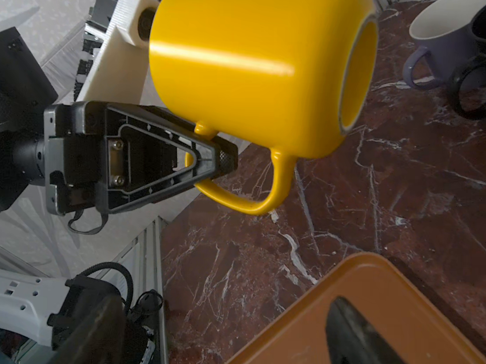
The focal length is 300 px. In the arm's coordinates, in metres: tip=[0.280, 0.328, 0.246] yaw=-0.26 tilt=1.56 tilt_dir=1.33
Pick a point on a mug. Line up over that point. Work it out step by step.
Mug: pixel (256, 65)
Where the gripper would land: below the image
Gap right in the image ≈ 0.049 m
Gap up in the image ≈ 0.063 m
Image right, in the arm's axes = (cos(yaw), sin(yaw)) = (cos(-0.26), sin(-0.26)) = (0.966, -0.257)
Image up, in the arm's axes = (-sin(yaw), cos(yaw)) = (0.257, 0.966)
Move = gap right · image right + gap up · image up = 0.049 · (0.966, -0.257) + 0.063 · (0.257, 0.966) = (0.064, 0.048) m
New position = tip + move = (0.280, 0.328) + (0.064, 0.048) = (0.344, 0.376) m
Distance to move = √(0.064² + 0.048²) = 0.080 m
Lined up already (within 0.02 m)? 0.080 ≥ 0.02, so no
